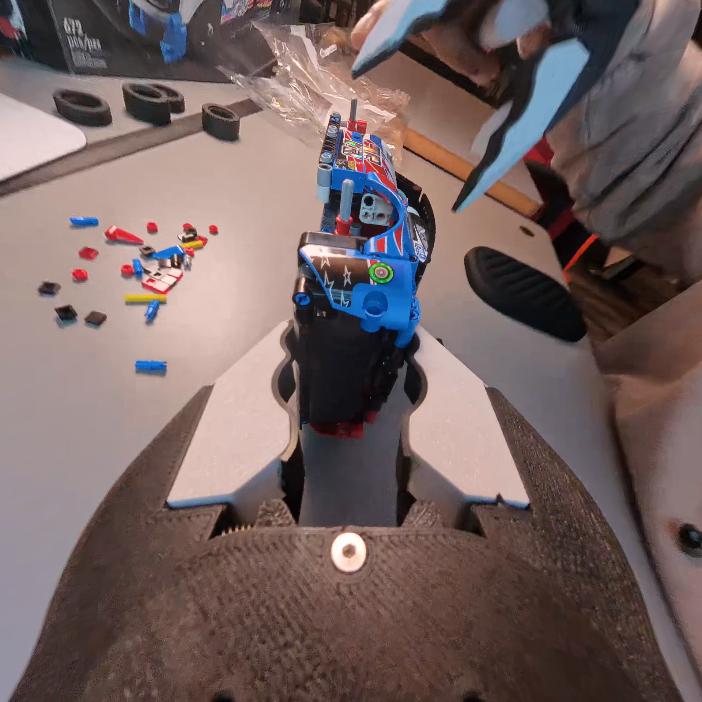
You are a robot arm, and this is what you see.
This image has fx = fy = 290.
what is distance of point (228, 413) to the camera
Reply in plain English.
Point (228, 413) is at a depth of 8 centimeters.
Which is nearer to the camera, would you say: point (595, 225) or point (280, 265)? Reply in plain English.
In the depth comparison of point (595, 225) and point (280, 265), the closer one is point (280, 265).
What depth would a depth sensor at the camera report for point (666, 574)? Reply in plain English.
Seen from the camera, point (666, 574) lies at a depth of 22 centimeters.
Check which of point (682, 224) and point (217, 302) is farther from the camera. Reply in plain English.
Of point (682, 224) and point (217, 302), the one with the larger depth is point (682, 224).
Quick one: depth of point (547, 346)? Reply in plain English.
From where the picture was taken, point (547, 346) is about 37 centimeters away.
Could you work out the distance between point (280, 265) and point (666, 574)? Reply in plain English.
distance from point (280, 265) to point (666, 574) is roughly 40 centimeters
